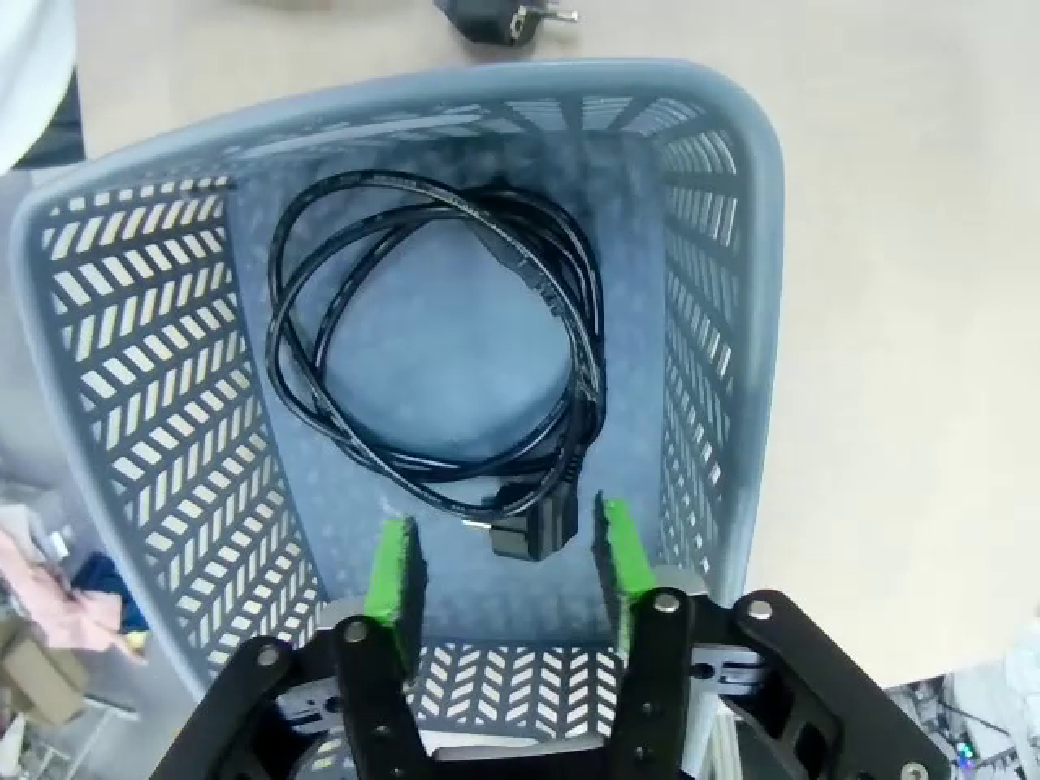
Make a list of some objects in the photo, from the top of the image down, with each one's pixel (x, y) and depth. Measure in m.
- blue plastic basket: [140, 268], 0.196 m
- black power cable: [525, 488], 0.279 m
- black power plug: [543, 530], 0.265 m
- pink cloth: [67, 618], 1.616 m

